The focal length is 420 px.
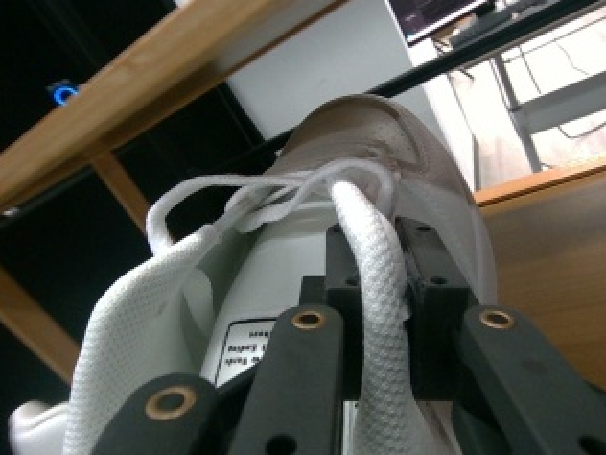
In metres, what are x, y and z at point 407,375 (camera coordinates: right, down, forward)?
(0.020, 0.028, 0.077)

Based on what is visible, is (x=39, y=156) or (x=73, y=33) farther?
(x=73, y=33)

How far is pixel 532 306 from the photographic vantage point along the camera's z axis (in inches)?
8.26

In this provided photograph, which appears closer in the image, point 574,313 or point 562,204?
point 574,313

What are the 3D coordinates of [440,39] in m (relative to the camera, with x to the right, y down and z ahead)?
(0.521, -0.714, 1.535)

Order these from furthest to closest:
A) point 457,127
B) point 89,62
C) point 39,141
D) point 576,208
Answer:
point 457,127 > point 89,62 > point 576,208 > point 39,141

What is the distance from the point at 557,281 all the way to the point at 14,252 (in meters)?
1.297

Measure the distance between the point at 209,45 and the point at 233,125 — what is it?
176.7 centimetres

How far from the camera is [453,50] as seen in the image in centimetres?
99.3

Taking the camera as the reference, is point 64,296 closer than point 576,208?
No

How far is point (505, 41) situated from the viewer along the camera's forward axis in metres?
0.933

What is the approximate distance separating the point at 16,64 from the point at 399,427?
1.537 meters

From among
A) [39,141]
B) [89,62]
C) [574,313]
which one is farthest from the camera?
[89,62]

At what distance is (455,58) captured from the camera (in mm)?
1000

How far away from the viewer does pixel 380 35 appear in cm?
154.3

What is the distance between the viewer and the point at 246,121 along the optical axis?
6.139 ft

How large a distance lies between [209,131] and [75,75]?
48.1 cm

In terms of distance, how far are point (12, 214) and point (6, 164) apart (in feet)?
3.942

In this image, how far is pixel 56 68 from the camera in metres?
1.349

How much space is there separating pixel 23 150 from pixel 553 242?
260 mm

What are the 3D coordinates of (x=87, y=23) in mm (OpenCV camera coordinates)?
(-680, -646, 1386)

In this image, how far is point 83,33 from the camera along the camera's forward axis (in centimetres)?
136.7

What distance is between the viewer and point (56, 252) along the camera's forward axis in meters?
1.234
